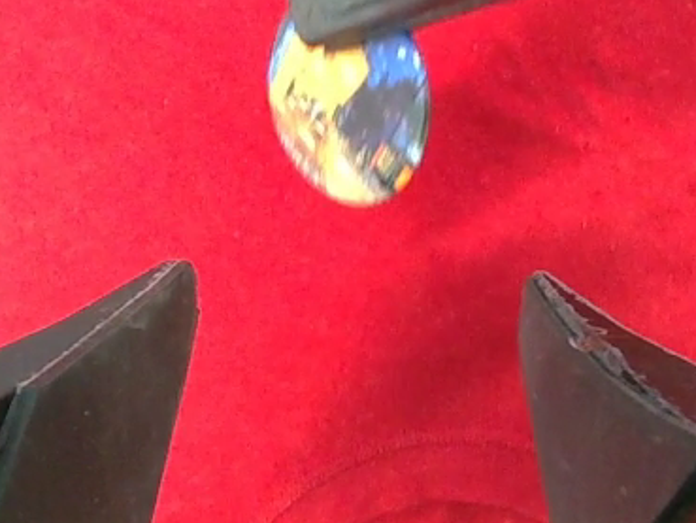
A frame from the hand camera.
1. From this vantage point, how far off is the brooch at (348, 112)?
Its depth is about 0.140 m.
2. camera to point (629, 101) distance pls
0.236 m, roughly.
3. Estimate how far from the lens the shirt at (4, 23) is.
Roughly 0.265 m from the viewpoint.
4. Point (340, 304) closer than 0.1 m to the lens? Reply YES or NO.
NO
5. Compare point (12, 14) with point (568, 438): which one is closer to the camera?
Point (568, 438).
